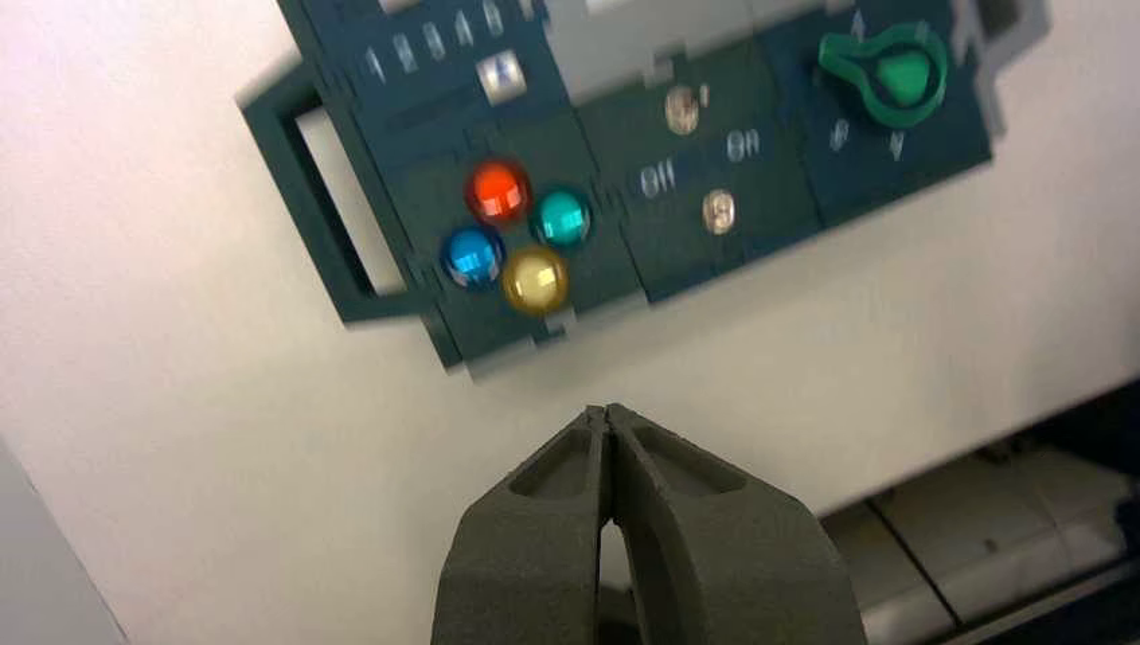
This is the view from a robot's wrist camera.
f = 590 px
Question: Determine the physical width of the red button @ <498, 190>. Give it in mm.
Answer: Around 29 mm, I'd say.

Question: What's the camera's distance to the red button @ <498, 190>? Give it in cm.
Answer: Close to 27.5 cm.

